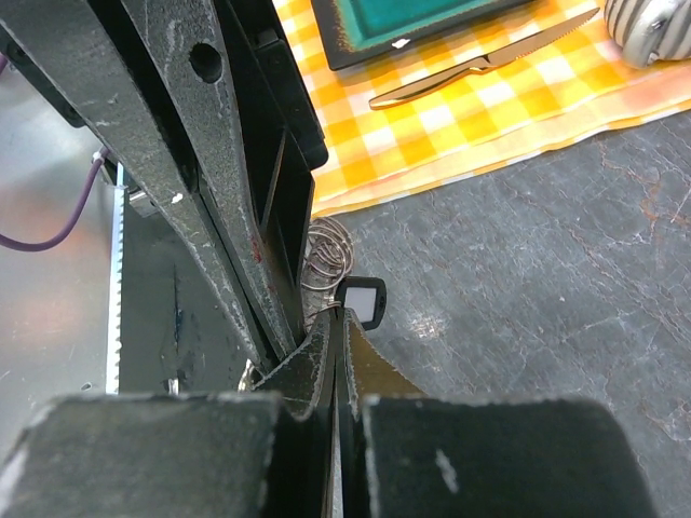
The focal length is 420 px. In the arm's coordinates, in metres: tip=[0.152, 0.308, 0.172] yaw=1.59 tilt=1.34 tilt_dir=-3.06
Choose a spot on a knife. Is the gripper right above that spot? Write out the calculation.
Knife: pixel (502, 56)
Where the gripper would land: (395, 393)
Offset right in the picture ≈ 0.115 m
Offset up in the picture ≈ 0.280 m
Picture right, in the arm's axes = (cos(yaw), sin(yaw)) = (cos(1.59), sin(1.59)) = (-0.019, 1.000)
Picture up, in the arm's axes = (-sin(yaw), cos(yaw)) = (-1.000, -0.019)
Move = offset right × picture right + offset up × picture up = 0.115 × (-0.019, 1.000) + 0.280 × (-1.000, -0.019) = (-0.282, 0.110) m
New position = tip + move = (0.152, 0.308) + (-0.282, 0.110) = (-0.130, 0.418) m
Length of the move = √((-0.282)² + 0.110²) = 0.303 m
Lined up (within 0.02 m)? 0.303 ≥ 0.02, so no
